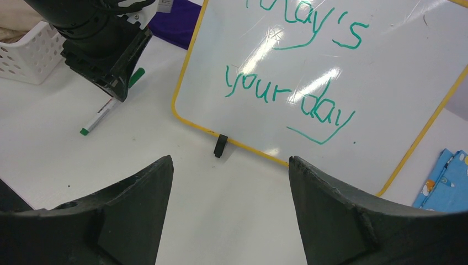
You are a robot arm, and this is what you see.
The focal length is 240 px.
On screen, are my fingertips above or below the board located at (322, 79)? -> The fingertips appear below the board located at (322, 79) in the photo.
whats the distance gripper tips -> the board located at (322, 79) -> The board located at (322, 79) sits 23.0 cm from the gripper's fingertips.
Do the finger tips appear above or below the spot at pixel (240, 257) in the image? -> The finger tips appear above the spot at pixel (240, 257) in the image.
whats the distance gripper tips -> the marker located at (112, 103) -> The marker located at (112, 103) sits 30.3 cm from the gripper's fingertips.
